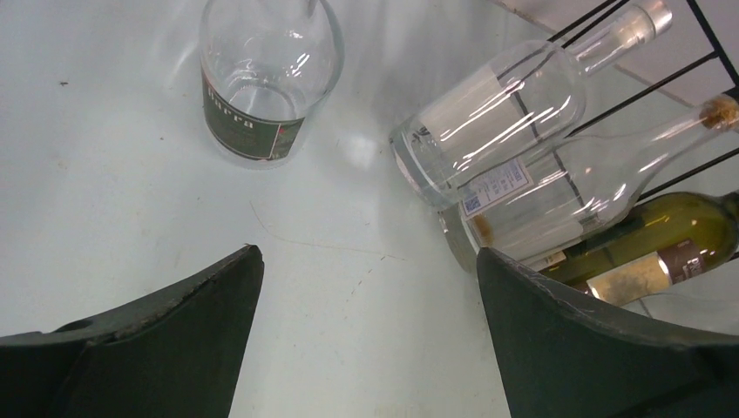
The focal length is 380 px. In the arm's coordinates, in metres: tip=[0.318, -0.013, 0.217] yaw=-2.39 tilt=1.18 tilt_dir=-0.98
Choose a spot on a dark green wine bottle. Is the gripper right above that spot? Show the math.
Dark green wine bottle: at (673, 239)
Where the gripper would land: (283, 286)
Offset right in the image: about 0.292 m
Offset up in the image: about 0.034 m
Image right, in the arm's axes = (cos(yaw), sin(yaw)) = (cos(-2.39), sin(-2.39)) = (-0.731, -0.683)
Image up, in the arm's axes = (-sin(yaw), cos(yaw)) = (0.683, -0.731)
Move = offset right * image right + offset up * image up = 0.292 * (-0.731, -0.683) + 0.034 * (0.683, -0.731) = (-0.190, -0.224) m
New position = tip + move = (0.318, -0.013) + (-0.190, -0.224) = (0.128, -0.237) m
Distance to move = sqrt((-0.190)^2 + (-0.224)^2) = 0.294 m
Lined up (within 0.02 m)? 0.294 >= 0.02, so no
